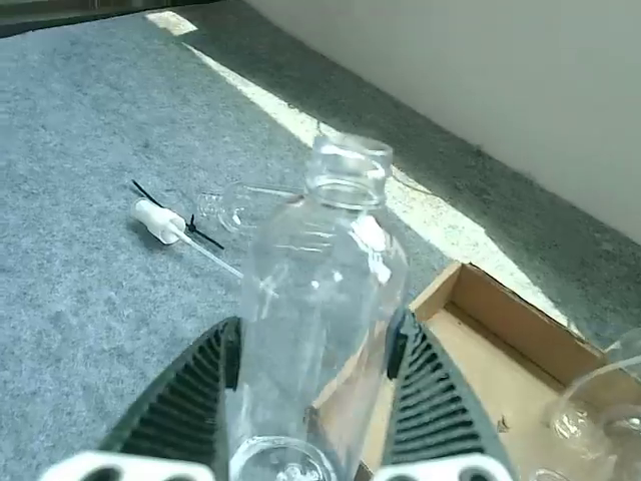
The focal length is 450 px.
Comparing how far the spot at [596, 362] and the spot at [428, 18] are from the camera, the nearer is the spot at [596, 362].
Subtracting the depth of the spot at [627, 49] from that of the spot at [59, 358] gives -8.8 centimeters.
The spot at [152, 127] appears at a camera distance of 43.7 centimeters.
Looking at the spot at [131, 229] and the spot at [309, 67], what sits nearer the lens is the spot at [131, 229].
